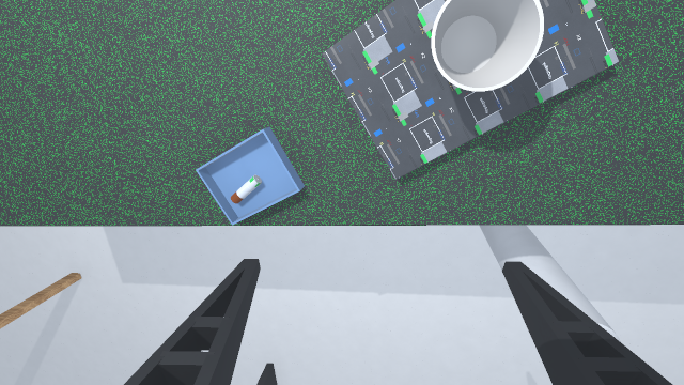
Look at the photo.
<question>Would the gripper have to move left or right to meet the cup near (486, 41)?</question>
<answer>right</answer>
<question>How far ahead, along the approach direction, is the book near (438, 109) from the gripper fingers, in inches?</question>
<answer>11.3 in</answer>
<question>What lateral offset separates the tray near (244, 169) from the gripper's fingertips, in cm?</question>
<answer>left: 15.2 cm</answer>
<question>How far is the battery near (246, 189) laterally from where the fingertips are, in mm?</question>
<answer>left: 147 mm</answer>
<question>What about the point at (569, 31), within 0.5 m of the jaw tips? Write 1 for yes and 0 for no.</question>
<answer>1</answer>
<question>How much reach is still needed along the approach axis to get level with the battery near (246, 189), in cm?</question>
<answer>30.1 cm</answer>
